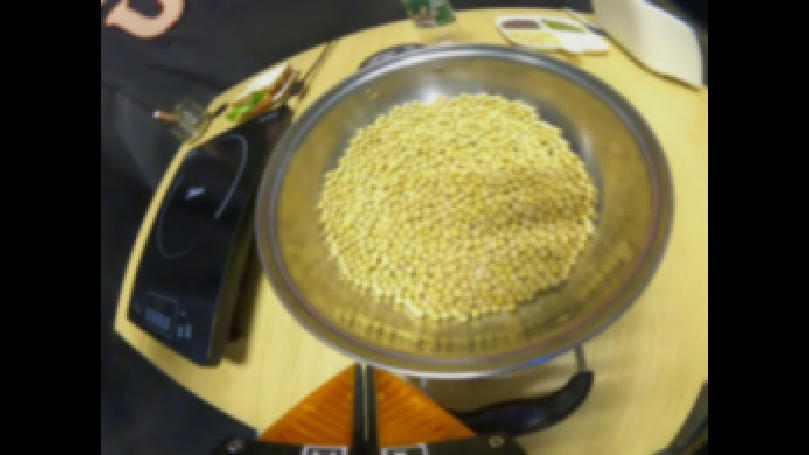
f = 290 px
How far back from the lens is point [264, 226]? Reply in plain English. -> Roughly 21.0 cm.
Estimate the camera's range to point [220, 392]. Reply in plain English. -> 21.7 cm or so.
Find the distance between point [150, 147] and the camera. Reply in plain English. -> Estimated at 71.2 cm.
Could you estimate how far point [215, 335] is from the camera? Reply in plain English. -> 20.1 cm or so.
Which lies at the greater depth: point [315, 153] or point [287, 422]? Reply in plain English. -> It's point [315, 153].
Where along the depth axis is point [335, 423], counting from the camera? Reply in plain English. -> 8.0 cm.
